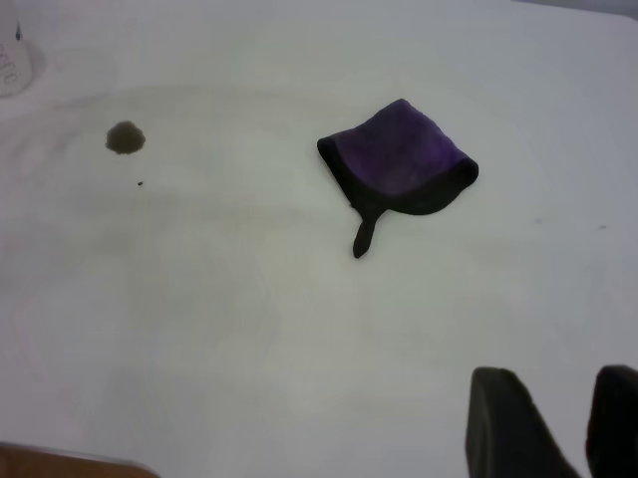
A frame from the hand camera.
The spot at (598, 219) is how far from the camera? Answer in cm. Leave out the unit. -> 56.7
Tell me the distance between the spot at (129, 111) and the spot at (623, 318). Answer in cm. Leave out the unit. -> 49.7
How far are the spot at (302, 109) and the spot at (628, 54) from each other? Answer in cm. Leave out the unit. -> 37.5
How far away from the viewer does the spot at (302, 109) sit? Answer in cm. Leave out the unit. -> 62.3
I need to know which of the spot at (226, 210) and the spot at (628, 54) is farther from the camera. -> spot at (628, 54)
